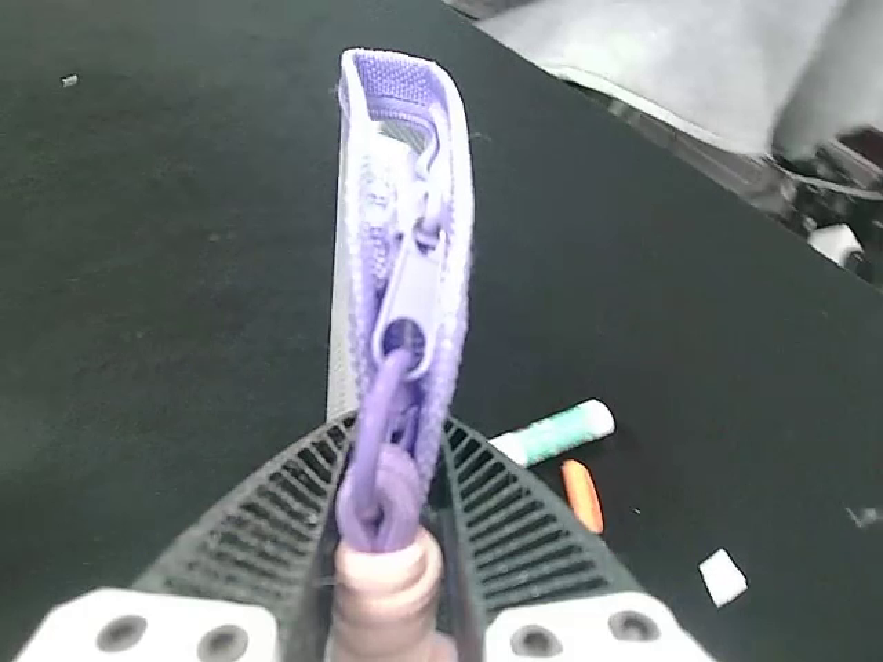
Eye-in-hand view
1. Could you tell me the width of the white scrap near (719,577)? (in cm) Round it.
I'd put it at 2 centimeters.
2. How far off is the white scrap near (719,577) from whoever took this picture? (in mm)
Estimated at 359 millimeters.
